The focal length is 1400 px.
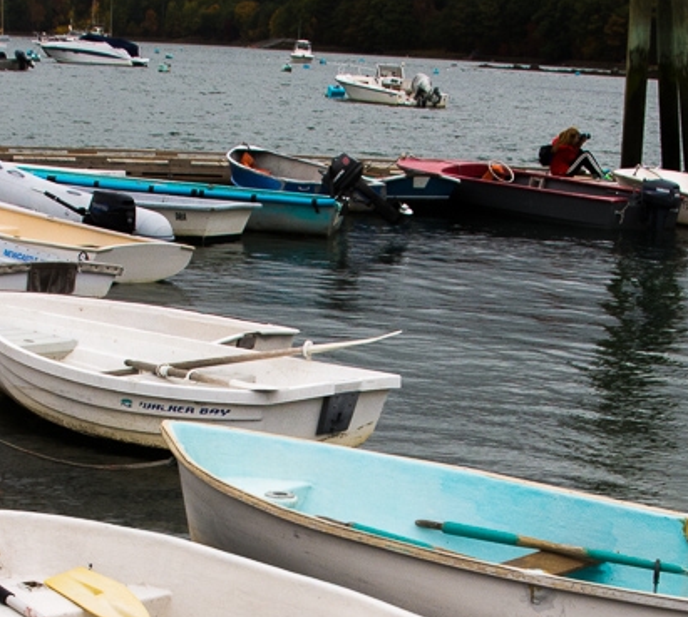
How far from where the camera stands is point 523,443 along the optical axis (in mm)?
12340

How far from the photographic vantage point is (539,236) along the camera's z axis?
88.8 feet

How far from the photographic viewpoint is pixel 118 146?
1626 inches

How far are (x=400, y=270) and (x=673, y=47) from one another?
11.4 metres

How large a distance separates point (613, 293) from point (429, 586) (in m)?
14.6

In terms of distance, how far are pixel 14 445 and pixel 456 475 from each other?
4154 millimetres

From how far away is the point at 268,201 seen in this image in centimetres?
2390

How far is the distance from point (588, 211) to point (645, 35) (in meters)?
5.21

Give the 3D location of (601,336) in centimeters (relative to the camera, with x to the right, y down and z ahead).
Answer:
(326, 37, 1784)

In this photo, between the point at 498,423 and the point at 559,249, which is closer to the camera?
the point at 498,423

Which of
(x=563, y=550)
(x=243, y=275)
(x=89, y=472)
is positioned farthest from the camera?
(x=243, y=275)

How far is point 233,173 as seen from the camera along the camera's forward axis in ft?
82.9

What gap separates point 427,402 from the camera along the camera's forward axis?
45.4ft

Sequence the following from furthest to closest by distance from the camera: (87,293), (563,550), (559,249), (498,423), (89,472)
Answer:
(559,249) > (87,293) > (498,423) > (89,472) > (563,550)

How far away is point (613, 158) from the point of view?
52.4 metres

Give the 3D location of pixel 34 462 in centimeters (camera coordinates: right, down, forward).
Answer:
(-243, 120, 1081)

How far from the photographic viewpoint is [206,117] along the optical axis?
59888 millimetres

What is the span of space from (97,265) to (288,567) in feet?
28.4

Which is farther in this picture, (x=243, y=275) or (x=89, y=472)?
(x=243, y=275)

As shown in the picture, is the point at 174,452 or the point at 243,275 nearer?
the point at 174,452

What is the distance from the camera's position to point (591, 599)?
22.7 ft

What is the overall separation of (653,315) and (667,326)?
826 mm

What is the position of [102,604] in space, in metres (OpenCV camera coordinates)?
(-1.12, 1.37, 6.34)
